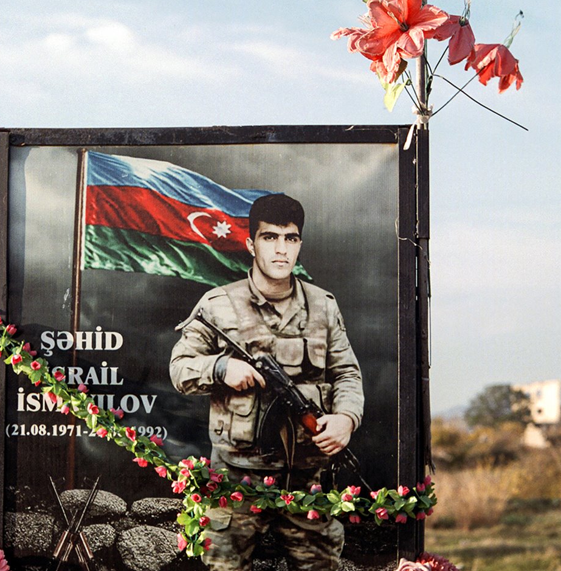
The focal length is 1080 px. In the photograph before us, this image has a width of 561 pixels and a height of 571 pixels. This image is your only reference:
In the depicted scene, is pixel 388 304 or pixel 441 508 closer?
pixel 388 304

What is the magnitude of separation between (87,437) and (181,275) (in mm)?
535

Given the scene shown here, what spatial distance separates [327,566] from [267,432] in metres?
0.41

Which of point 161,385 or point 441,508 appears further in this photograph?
point 441,508

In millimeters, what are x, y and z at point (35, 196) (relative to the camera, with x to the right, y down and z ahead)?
(-722, -263, 3162)

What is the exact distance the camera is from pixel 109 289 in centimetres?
310

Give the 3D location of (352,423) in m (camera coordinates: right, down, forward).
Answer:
(0.20, 0.38, 2.98)

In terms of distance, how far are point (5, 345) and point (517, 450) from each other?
1014 inches

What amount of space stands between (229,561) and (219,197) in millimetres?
1030

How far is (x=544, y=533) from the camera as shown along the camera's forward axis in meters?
14.7

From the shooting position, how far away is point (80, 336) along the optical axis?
3088 millimetres

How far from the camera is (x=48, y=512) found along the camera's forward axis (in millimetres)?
3050

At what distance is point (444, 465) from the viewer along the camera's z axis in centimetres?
2419

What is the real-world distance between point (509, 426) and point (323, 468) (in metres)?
29.9

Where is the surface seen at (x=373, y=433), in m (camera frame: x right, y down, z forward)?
(0.26, 0.41, 2.98)

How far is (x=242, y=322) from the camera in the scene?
3040 millimetres

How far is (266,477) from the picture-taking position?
9.74 ft

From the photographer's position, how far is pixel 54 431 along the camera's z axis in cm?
307

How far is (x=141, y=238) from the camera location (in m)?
3.10

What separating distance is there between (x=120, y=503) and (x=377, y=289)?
0.95 metres

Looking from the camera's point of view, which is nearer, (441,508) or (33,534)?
(33,534)
